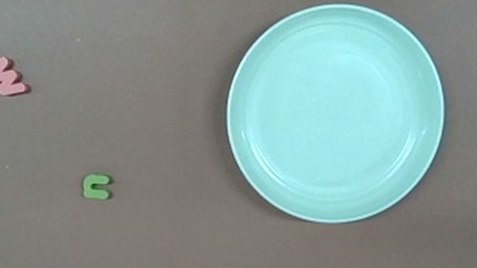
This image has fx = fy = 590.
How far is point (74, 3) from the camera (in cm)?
54.3
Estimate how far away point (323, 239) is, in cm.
58.6
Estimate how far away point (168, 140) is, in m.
0.568
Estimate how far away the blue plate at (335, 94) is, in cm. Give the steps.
Real size ≈ 19.8 cm
Opposite edges: (258, 191), (414, 35)
Size in pixels = √((414 - 258)² + (191 - 35)²) = 221 px
Distance = focal length × real size / size in pixels = 590 × 19.8 / 221 = 52.9 cm
